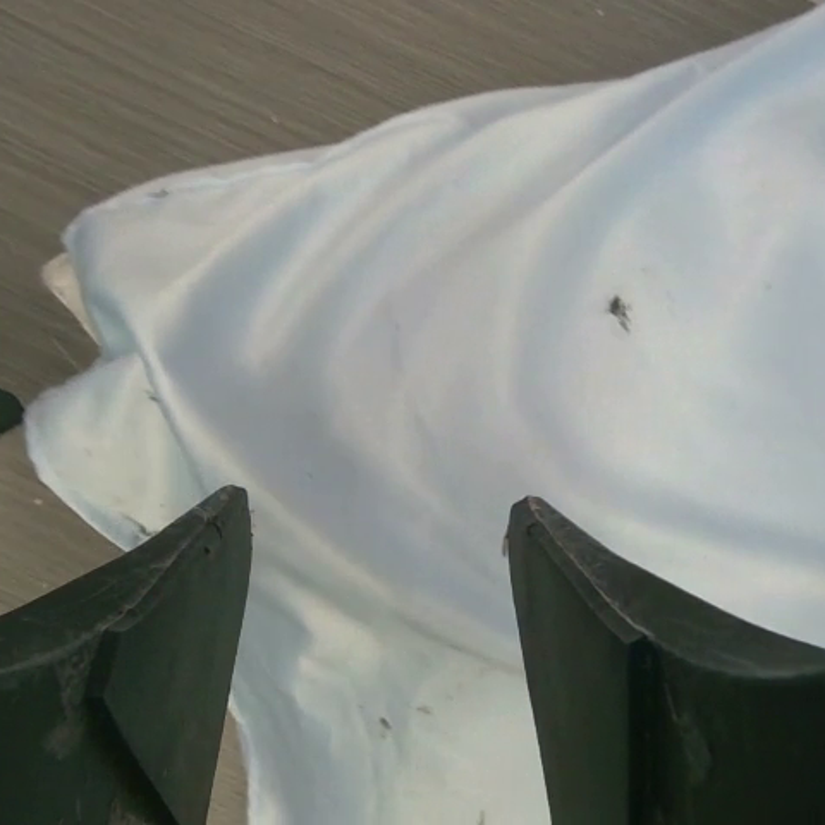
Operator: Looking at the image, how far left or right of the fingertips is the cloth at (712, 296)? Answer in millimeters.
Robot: Something like 121 mm right.
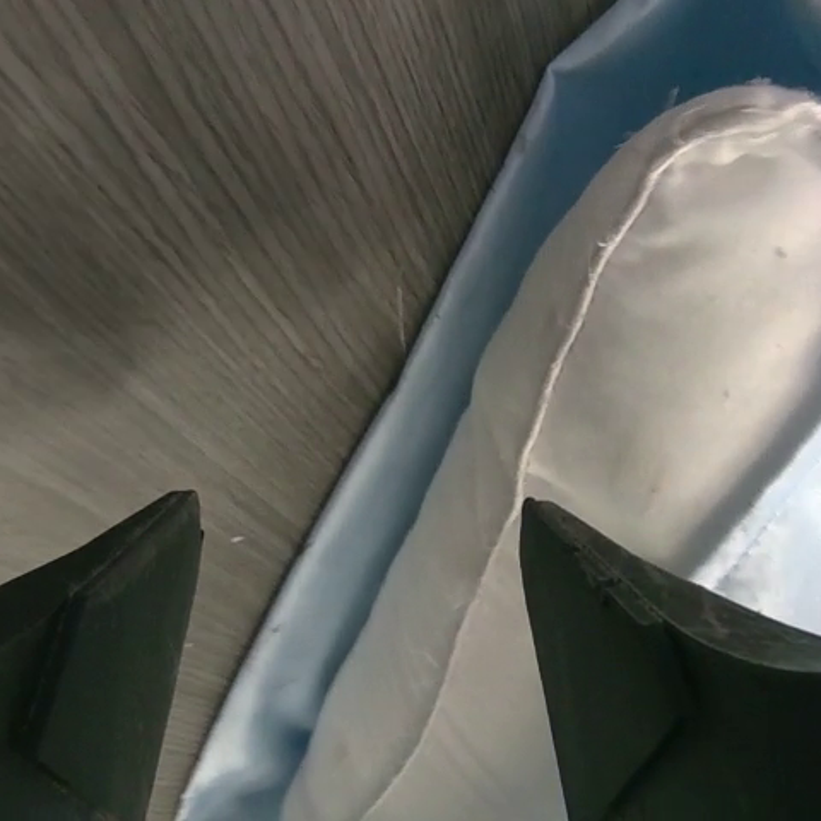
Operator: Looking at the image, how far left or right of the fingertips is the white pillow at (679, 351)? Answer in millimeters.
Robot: Something like 63 mm right.
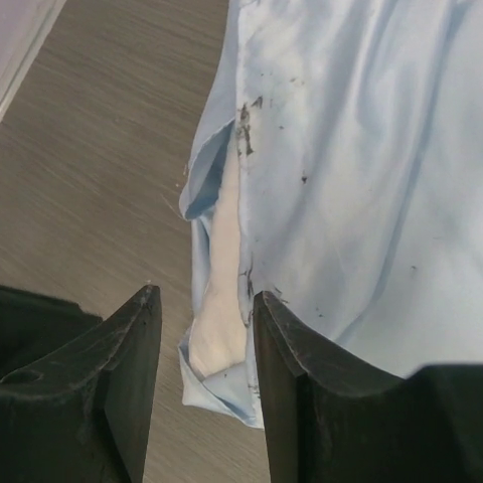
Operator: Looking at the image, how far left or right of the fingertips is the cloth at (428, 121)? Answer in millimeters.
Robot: Something like 108 mm right.
